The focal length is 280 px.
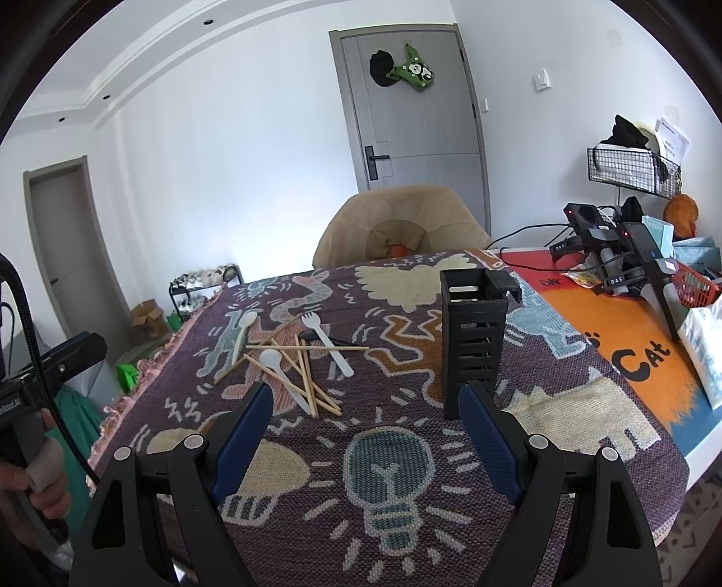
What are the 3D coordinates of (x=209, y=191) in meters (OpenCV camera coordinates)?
(-1.127, -0.863, 1.644)

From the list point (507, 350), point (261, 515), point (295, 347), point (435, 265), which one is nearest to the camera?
point (261, 515)

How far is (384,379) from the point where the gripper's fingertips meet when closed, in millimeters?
183

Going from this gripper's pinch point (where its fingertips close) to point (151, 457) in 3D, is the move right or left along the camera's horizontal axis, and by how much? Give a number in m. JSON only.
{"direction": "left", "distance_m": 0.068}

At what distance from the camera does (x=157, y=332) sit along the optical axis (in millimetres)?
2081

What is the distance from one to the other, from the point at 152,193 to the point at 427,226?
218.9cm

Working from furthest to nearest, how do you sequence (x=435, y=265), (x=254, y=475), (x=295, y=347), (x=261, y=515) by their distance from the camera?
(x=435, y=265), (x=295, y=347), (x=254, y=475), (x=261, y=515)

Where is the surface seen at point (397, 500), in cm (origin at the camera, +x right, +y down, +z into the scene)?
(2.5, 14.7, 17.8)

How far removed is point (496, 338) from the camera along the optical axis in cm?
19.3

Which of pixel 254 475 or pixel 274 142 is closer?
pixel 254 475

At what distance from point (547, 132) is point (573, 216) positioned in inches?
28.62

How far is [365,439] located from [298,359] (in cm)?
16.7

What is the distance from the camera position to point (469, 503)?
0.531 feet

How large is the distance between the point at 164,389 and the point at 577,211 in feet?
2.664

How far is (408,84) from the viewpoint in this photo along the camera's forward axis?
1306mm

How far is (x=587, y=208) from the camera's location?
16.22 inches

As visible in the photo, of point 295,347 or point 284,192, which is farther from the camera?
point 284,192

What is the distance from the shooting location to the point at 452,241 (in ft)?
2.356

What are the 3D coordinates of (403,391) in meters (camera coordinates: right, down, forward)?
(0.040, 0.086, 0.286)

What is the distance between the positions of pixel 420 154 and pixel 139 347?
9.749 feet

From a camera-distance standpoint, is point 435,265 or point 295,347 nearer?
point 295,347

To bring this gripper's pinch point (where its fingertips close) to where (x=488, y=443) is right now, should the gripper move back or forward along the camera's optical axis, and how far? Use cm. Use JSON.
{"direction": "back", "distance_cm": 5.0}

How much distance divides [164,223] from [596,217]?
2.541m

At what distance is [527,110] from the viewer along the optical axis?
85.0 centimetres

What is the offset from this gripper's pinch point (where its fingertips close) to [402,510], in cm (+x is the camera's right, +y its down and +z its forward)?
(2.7, 11.4, 4.0)

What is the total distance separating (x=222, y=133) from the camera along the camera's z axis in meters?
1.442

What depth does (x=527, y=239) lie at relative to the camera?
123.0 centimetres
